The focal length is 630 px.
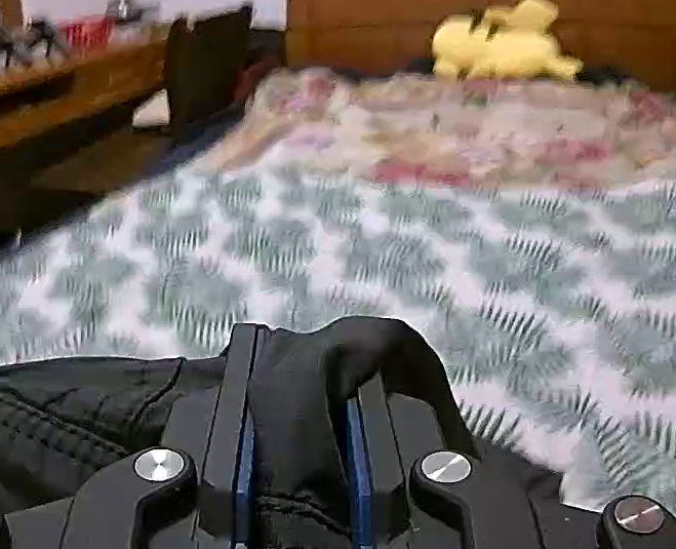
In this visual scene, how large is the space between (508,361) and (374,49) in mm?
1499

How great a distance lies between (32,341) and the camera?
2.585 feet

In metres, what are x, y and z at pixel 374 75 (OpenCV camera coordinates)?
(0.123, -0.638, 1.982)

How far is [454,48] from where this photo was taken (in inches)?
72.50

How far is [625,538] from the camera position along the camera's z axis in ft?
0.232

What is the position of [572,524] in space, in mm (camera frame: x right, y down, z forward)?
(32, 35, 79)

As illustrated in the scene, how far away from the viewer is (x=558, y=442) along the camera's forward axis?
58.6 centimetres

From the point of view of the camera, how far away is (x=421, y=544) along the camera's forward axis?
79mm

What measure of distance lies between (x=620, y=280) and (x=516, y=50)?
1.172 meters

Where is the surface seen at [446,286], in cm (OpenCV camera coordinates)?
(15.9, 2.0, 92.9)

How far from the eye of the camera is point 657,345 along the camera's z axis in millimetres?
697

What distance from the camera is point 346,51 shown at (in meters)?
2.001

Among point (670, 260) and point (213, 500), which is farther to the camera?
point (670, 260)

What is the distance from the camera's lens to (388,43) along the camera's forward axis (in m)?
1.960

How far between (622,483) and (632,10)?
1737 millimetres

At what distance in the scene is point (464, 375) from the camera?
716 mm

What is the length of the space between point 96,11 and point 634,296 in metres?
2.205

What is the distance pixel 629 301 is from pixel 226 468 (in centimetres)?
82.8

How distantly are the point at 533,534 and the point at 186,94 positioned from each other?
1.820 meters
